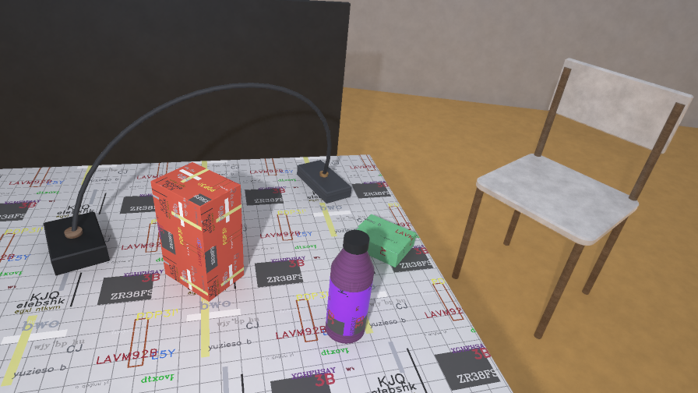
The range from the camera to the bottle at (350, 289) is 546 mm.
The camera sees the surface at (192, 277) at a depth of 630 mm.
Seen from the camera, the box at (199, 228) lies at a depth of 570 mm.
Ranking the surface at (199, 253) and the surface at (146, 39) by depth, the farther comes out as the surface at (146, 39).
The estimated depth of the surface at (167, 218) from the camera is 602 mm.
